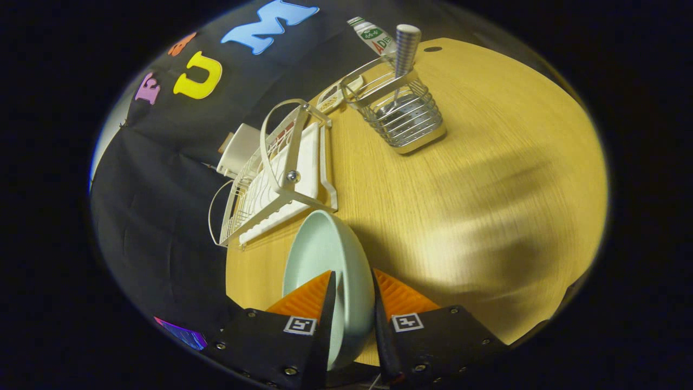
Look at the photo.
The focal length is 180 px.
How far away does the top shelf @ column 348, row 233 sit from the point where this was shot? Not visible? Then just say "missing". missing
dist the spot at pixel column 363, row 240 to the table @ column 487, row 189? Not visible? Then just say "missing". 149 mm
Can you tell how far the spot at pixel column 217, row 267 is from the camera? 695 mm
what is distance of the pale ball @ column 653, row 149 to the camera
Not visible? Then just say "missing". missing
